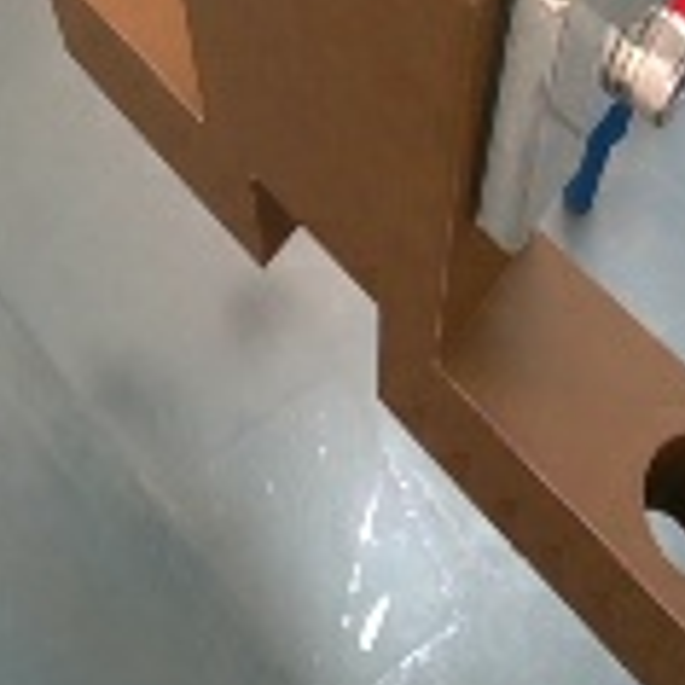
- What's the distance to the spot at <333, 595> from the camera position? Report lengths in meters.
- approx. 0.381 meters
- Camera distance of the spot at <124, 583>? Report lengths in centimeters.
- approx. 34.4 centimeters
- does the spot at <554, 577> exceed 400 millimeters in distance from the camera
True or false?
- false
